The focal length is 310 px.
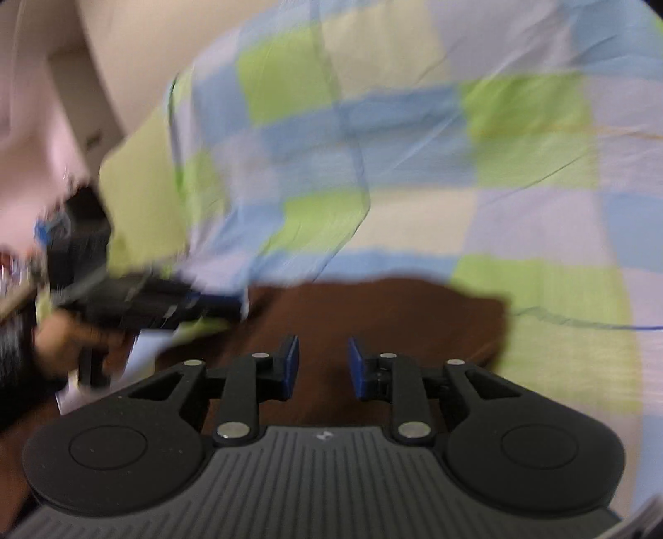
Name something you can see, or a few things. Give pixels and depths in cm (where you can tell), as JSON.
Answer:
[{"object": "brown garment", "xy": [373, 315]}, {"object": "sheet", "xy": [414, 165], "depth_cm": 36.9}]

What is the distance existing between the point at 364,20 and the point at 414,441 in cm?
42.8

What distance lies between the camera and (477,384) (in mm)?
80

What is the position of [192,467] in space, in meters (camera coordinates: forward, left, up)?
(0.043, 0.024, -0.034)

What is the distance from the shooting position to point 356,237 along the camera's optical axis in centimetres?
40.1

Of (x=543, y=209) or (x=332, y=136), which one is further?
(x=332, y=136)

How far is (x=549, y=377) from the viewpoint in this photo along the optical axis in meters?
0.149

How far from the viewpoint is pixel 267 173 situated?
50.5 centimetres

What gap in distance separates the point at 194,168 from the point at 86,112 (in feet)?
7.680

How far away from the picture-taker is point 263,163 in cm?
49.7

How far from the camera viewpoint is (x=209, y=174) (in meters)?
0.577

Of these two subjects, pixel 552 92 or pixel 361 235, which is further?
pixel 361 235

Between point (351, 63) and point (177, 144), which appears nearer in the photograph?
point (351, 63)

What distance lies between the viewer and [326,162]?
0.436 metres

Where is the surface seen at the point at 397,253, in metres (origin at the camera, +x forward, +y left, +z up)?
(0.333, -0.075, 0.022)

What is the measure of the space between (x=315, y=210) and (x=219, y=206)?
23.4cm

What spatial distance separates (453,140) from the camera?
32.3 centimetres

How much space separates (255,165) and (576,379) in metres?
0.531
